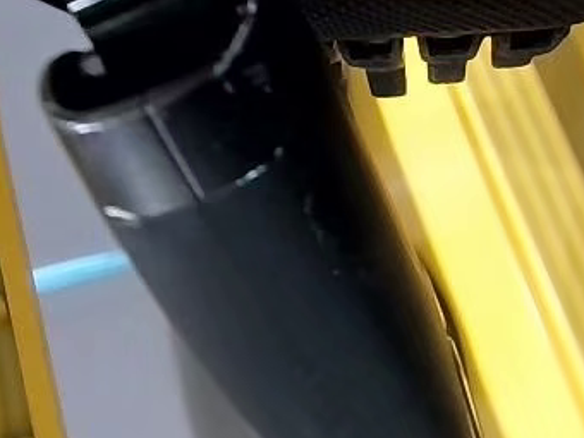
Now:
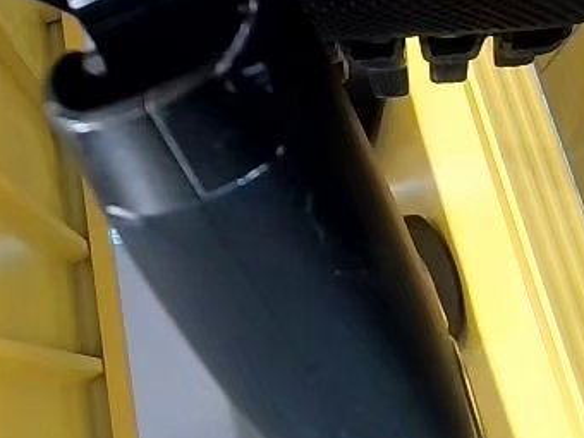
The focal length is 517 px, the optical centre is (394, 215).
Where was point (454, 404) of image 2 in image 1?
on the gripper
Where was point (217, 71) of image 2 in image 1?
on the gripper
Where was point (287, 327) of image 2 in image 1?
on the gripper
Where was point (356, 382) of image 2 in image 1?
on the gripper
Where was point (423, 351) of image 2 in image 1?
on the gripper
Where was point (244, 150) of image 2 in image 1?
on the gripper
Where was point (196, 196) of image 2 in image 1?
on the gripper
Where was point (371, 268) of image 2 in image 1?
on the gripper
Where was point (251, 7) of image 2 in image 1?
on the gripper
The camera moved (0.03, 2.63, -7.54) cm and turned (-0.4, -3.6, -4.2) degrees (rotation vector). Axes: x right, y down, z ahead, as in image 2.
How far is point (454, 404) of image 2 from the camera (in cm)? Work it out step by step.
In image 1: it moves with the camera, so can't triangulate
Estimated depth ≈ 8.0 cm
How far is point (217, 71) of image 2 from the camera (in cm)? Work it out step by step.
In image 1: it moves with the camera, so can't triangulate
Estimated depth ≈ 4.7 cm
